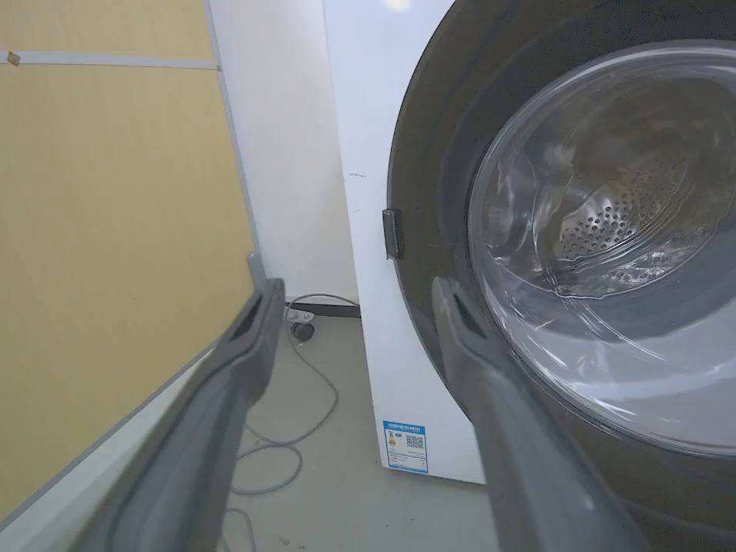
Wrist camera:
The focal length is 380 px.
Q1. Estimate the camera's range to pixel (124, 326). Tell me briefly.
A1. It's about 794 millimetres away.

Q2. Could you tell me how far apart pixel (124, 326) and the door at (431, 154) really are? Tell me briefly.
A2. Straight line: 748 millimetres.

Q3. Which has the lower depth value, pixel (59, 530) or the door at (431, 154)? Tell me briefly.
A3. The door at (431, 154) is nearer the lens.

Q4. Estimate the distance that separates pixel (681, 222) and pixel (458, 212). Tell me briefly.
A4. About 249 millimetres, straight-line.

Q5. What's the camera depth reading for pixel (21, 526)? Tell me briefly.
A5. Estimated at 630 millimetres.

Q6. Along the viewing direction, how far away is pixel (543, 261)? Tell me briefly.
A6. 473 millimetres or so.

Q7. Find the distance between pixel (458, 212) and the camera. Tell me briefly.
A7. The depth is 438 millimetres.

